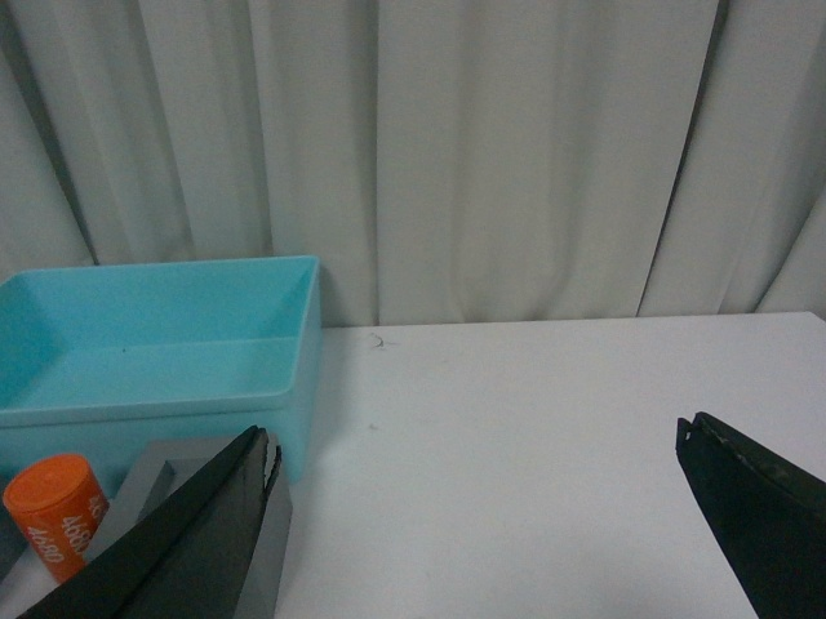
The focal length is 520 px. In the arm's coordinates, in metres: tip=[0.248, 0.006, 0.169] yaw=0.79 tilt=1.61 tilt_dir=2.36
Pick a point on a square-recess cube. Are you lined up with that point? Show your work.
Square-recess cube: at (169, 475)
Spot straight below the gripper: below the picture
Gap right in the picture: about -0.172 m
Gap up in the picture: about 0.170 m
Picture right, in the arm's axes = (cos(yaw), sin(yaw)) = (cos(0.79), sin(0.79)) = (0.704, 0.710)
Picture up, in the arm's axes = (-sin(yaw), cos(yaw)) = (-0.710, 0.704)
Move = gap right * picture right + gap up * picture up = -0.172 * (0.704, 0.710) + 0.170 * (-0.710, 0.704) = (-0.242, -0.002) m
Target = tip + move = (0.248, 0.006) + (-0.242, -0.002) = (0.006, 0.004) m
Length of the move = sqrt((-0.242)^2 + (-0.002)^2) = 0.242 m
Lined up (within 0.02 m)? 0.242 >= 0.02, so no
